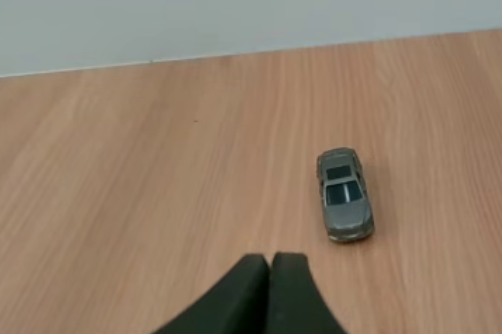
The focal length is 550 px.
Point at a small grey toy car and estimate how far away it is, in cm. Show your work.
Position in the image: (348, 212)
Edges: (321, 198), (365, 191)
Apparent size = √((365 − 321)² + (198 − 191)²) = 45 px
Actual size ≈ 2.4 cm
Depth = focal length × actual size ÷ apparent size = 550 × 2.4 ÷ 45 = 29.3 cm
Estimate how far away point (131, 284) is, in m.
0.283
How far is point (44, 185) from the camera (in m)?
0.359
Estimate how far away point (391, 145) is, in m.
0.354
